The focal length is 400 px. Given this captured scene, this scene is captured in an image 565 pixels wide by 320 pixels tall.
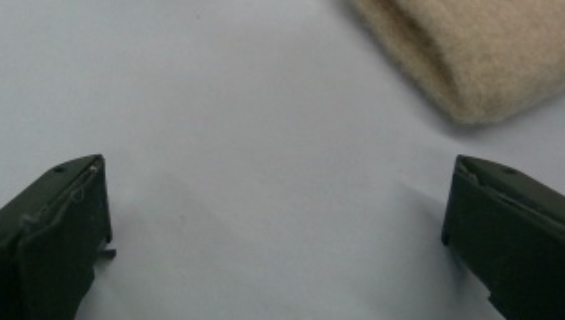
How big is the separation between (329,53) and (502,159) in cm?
6.0

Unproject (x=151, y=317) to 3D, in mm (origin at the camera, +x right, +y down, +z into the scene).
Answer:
(-31, 37, 92)

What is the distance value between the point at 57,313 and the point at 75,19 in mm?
107

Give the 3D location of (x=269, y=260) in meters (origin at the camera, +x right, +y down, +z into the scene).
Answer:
(-0.003, 0.025, 0.101)

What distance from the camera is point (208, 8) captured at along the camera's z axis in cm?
13.7

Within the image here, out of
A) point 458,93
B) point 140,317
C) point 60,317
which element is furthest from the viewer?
point 458,93

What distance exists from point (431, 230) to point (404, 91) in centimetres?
4.4

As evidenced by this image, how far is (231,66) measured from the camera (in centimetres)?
12.7

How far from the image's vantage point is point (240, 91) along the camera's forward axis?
0.122m

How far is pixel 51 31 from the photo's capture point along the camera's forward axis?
0.128 meters

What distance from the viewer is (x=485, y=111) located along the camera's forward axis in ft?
0.371

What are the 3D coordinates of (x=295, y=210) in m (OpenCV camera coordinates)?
(0.003, 0.013, 0.107)

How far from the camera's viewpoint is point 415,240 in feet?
0.351

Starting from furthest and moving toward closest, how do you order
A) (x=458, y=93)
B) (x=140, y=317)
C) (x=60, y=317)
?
(x=458, y=93), (x=140, y=317), (x=60, y=317)

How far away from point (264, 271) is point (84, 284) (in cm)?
4.3

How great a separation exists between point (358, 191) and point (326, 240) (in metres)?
0.017

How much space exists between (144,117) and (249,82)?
0.113 ft

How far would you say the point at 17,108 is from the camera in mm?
114

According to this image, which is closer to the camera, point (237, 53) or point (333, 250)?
point (333, 250)

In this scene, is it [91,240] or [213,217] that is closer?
[91,240]

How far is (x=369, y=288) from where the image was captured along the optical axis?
0.329 ft

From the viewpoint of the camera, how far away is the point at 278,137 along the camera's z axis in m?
0.116

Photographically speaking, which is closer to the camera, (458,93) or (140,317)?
(140,317)
